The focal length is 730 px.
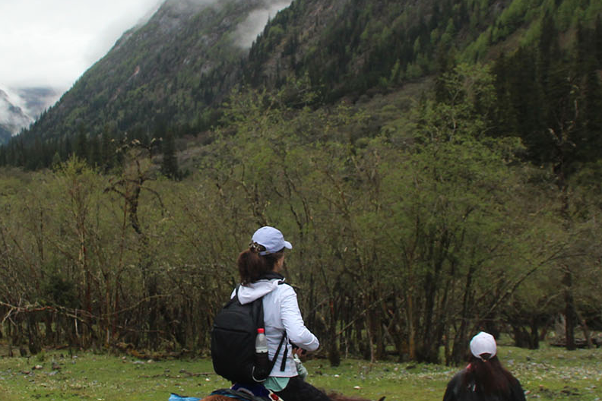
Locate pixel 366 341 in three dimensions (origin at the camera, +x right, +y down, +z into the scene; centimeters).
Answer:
(251, 553, 2885)

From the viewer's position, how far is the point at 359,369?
883 inches

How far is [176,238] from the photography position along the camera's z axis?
25.0 m

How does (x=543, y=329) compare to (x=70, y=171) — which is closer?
(x=70, y=171)

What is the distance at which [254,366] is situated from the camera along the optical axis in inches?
212

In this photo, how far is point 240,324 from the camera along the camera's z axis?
17.8 ft

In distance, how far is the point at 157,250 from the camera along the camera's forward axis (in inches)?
995

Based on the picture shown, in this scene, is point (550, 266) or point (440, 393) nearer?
point (440, 393)

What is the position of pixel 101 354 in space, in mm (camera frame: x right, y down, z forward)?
(-7503, 5774, 26836)

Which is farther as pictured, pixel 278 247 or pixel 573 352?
pixel 573 352

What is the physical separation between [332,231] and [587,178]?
2388 centimetres

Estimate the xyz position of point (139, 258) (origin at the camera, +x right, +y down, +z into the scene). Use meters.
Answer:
(-5.87, 2.11, 26.03)

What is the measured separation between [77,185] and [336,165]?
9.95 metres

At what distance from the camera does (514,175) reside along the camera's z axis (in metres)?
26.4

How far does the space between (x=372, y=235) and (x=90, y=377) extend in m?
9.68

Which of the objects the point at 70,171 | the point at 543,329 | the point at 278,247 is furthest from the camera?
the point at 543,329

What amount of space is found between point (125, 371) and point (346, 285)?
7.69 m

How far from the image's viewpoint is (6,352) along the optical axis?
28875 millimetres

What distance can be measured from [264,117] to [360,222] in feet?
16.9

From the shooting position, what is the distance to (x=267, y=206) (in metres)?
24.0

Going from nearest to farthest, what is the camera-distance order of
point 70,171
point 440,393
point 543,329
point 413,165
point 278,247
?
point 278,247, point 440,393, point 413,165, point 70,171, point 543,329

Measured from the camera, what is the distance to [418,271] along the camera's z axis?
934 inches

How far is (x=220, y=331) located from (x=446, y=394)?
313 centimetres
